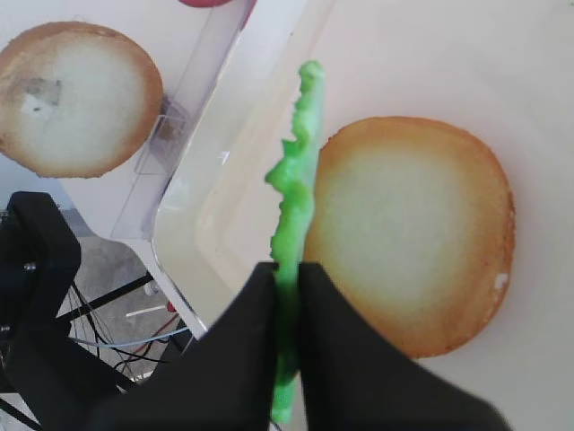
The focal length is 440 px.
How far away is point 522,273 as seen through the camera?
0.541 feet

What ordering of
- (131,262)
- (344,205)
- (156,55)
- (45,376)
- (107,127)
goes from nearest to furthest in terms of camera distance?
(344,205) → (107,127) → (156,55) → (45,376) → (131,262)

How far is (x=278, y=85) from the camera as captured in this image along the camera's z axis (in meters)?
0.24

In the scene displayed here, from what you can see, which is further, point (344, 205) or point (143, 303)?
point (143, 303)

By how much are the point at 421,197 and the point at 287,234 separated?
0.08 m

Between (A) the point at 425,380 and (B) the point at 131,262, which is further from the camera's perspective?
(B) the point at 131,262

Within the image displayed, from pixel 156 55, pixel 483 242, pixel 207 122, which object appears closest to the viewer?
pixel 483 242

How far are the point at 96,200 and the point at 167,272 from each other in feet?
0.42

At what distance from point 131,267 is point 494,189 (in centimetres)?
177.6

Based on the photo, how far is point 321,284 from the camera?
10.3cm

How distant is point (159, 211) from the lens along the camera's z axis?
25.8cm

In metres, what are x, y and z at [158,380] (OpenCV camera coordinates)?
(-0.019, 0.026, 0.065)

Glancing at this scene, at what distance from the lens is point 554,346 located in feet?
0.52

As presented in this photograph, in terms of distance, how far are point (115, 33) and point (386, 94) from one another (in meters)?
0.16

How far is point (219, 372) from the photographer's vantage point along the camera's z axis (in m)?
0.07

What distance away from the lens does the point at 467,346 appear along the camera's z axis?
17.6 centimetres

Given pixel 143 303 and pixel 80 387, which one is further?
pixel 143 303

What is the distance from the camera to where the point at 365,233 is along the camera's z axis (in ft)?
0.61

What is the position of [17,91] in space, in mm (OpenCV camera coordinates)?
(-138, -56, 223)

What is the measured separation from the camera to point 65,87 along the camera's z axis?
0.24 m

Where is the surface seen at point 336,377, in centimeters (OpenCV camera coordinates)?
(0.7, 2.6, 6.5)

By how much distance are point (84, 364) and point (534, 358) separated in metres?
0.38

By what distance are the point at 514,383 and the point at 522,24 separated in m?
0.14
